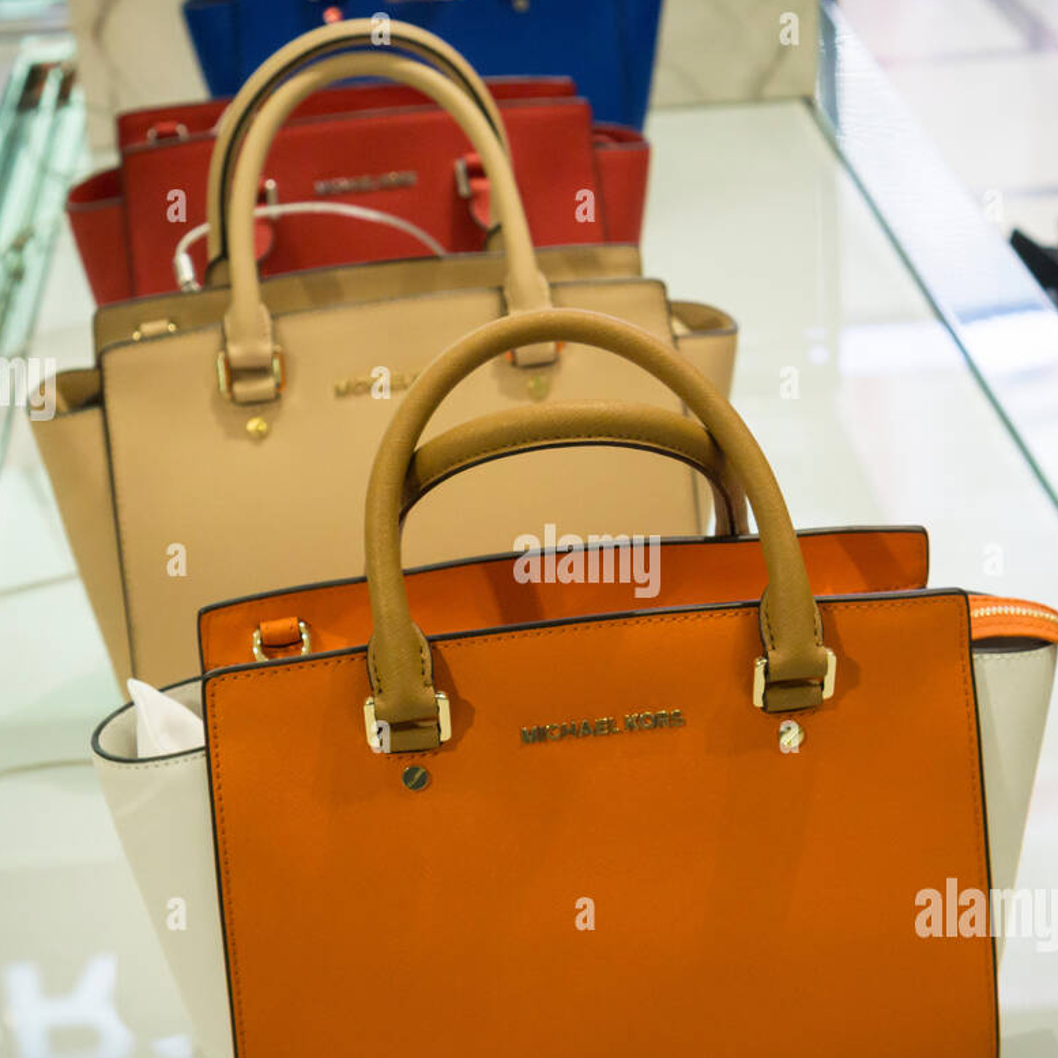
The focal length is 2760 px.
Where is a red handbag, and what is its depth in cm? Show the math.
Pixel: (364, 174)
Endpoints: (67, 207), (646, 154)
Apparent size = sqrt((646 - 67)^2 + (207 - 154)^2) = 581 px
Real size: about 33.1 cm
Depth = focal length * real size / apparent size = 2760 * 33.1 / 581 = 157.2 cm
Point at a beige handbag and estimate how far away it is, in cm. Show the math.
Pixel: (322, 390)
Endpoints: (61, 511), (635, 267)
Apparent size = sqrt((635 - 61)^2 + (511 - 267)^2) = 624 px
Real size: about 30.1 cm
Depth = focal length * real size / apparent size = 2760 * 30.1 / 624 = 133.1 cm
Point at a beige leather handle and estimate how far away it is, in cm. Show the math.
Pixel: (384, 553)
Endpoints: (366, 535), (787, 522)
Apparent size = sqrt((787 - 366)^2 + (535 - 522)^2) = 421 px
Real size: about 16.5 cm
Depth = focal length * real size / apparent size = 2760 * 16.5 / 421 = 108.2 cm
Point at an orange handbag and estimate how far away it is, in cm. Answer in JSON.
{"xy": [606, 820], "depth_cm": 110.6}
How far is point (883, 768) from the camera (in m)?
1.118
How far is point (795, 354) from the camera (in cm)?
178.8
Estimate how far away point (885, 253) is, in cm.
189.9
